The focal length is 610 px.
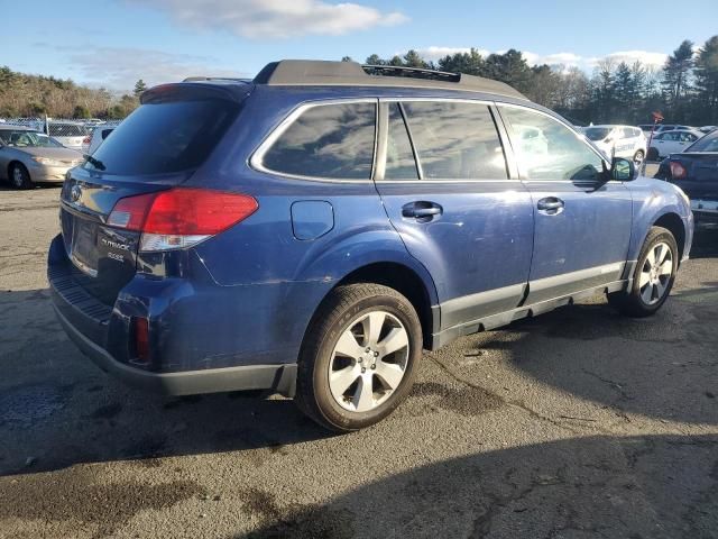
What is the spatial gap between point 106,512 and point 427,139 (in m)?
2.51

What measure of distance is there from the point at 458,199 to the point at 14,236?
23.7 feet

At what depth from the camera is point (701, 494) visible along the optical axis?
2.71 meters

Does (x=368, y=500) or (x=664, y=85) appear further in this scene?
(x=664, y=85)

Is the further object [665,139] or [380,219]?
[665,139]

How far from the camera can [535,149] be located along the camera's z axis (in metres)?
4.17

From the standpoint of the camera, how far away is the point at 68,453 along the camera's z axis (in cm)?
303

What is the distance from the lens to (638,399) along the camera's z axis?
146 inches

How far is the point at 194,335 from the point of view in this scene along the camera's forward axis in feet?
8.70

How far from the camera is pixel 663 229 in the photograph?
5.13m

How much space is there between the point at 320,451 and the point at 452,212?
4.93ft

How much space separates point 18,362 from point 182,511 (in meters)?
2.15

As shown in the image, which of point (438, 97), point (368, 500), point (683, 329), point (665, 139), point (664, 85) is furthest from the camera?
point (664, 85)

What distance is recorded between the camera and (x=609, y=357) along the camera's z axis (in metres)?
4.36

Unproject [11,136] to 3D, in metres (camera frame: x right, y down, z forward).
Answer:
(-8.48, -3.25, 14.80)

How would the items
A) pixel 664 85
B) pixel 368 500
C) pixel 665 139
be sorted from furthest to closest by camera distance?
1. pixel 664 85
2. pixel 665 139
3. pixel 368 500

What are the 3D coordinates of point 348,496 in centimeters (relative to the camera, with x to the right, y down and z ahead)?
(-5, 102, 272)

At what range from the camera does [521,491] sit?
2.75 meters

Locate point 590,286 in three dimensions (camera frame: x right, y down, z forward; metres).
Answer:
(1.75, 0.13, 4.58)

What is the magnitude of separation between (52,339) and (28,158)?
11.6m

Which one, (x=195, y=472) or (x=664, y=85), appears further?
(x=664, y=85)

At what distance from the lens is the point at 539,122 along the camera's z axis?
4246 mm

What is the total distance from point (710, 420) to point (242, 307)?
2694mm
